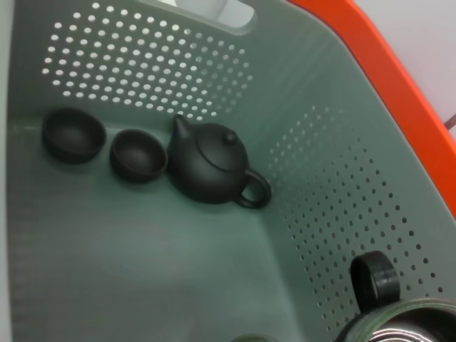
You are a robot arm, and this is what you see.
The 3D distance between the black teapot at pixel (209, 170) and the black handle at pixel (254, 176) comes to 47 mm.
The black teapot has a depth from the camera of 361 mm.
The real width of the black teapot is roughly 87 mm.
